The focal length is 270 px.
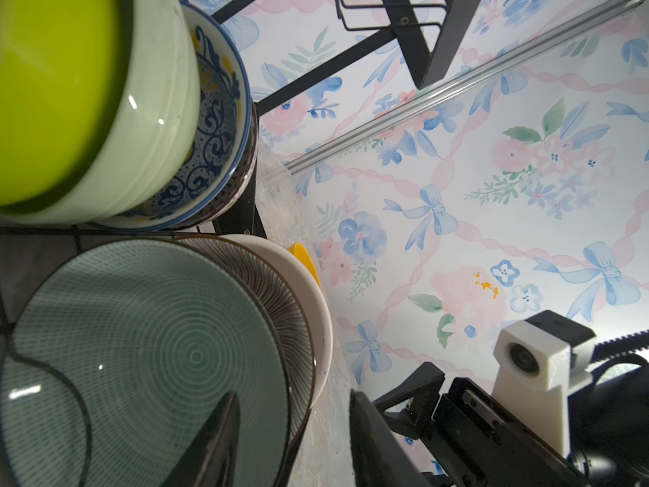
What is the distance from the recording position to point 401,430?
0.246 meters

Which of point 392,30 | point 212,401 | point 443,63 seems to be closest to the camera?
point 212,401

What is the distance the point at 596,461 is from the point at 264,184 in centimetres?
50.7

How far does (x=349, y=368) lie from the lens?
70.0 centimetres

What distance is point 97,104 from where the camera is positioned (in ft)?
0.227

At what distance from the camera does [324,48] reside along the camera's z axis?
51.9 centimetres

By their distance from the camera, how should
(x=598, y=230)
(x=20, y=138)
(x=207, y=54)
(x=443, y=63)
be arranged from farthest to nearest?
1. (x=598, y=230)
2. (x=443, y=63)
3. (x=207, y=54)
4. (x=20, y=138)

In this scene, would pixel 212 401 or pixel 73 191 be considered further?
pixel 212 401

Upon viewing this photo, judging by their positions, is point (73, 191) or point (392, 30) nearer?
point (73, 191)

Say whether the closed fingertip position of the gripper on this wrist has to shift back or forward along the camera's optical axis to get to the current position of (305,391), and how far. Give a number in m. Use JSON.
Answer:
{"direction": "forward", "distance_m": 0.025}

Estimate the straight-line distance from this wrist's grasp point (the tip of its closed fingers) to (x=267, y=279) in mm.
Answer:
49

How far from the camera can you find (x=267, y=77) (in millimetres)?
517

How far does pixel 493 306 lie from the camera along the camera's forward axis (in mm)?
732

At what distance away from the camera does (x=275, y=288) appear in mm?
121

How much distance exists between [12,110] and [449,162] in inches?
33.81

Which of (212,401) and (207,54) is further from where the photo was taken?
(207,54)

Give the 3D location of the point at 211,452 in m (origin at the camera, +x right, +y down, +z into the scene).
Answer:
(-0.028, 0.048, 0.063)

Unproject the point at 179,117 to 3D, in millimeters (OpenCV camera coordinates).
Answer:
(-53, -43, 94)

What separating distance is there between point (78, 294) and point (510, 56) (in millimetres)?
994

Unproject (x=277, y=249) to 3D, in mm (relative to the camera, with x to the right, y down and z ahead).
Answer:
(-28, 4, 154)

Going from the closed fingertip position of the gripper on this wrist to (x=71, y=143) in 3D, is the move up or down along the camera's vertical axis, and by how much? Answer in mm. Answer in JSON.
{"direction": "up", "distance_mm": 78}

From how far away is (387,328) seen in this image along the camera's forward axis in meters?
0.775

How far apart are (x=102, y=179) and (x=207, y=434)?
0.258 ft

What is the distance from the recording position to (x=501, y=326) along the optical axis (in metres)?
0.724

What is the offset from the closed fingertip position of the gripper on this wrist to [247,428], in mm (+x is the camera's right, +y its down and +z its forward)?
(-20, 16, 9)

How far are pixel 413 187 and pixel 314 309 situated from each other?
28.22 inches

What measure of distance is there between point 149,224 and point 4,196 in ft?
0.190
